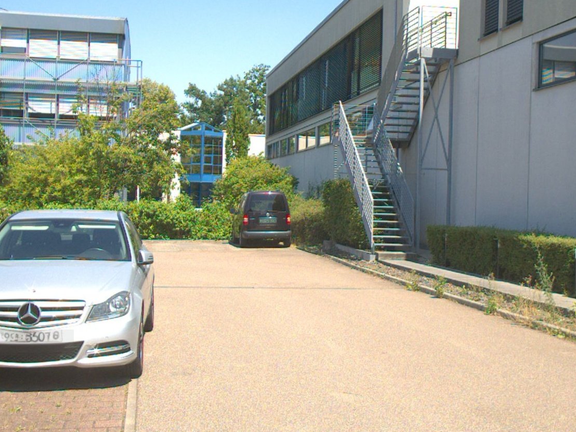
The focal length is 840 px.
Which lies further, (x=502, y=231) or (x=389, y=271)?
(x=389, y=271)

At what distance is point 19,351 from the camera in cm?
705

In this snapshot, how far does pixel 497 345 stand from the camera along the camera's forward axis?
31.8ft

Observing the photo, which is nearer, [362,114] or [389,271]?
[389,271]

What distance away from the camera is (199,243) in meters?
30.7

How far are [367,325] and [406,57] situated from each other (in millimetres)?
13145

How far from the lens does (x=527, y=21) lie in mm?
18073

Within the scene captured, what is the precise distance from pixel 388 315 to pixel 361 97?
20.5m

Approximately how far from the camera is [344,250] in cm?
2470

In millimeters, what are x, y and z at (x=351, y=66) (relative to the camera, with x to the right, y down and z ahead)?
(2626, -5929, 34767)

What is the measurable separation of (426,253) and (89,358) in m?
16.3

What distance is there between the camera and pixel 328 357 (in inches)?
345

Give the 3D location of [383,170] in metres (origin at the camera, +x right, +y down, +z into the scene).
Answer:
(3.30, -1.51, 29.01)

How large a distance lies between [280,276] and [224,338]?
28.5 ft

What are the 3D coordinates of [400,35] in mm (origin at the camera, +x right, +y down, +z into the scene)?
(3142, -4815, 23506)

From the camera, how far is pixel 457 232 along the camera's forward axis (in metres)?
18.5

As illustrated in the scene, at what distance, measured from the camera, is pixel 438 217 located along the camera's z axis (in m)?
23.4

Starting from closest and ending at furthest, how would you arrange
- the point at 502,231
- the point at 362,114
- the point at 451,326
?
the point at 451,326 → the point at 502,231 → the point at 362,114

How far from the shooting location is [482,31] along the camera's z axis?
20.5m

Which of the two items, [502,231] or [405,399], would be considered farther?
[502,231]

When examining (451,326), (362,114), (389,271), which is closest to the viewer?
(451,326)

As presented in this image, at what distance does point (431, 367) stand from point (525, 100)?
36.4 ft

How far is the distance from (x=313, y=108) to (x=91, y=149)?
13.1 m
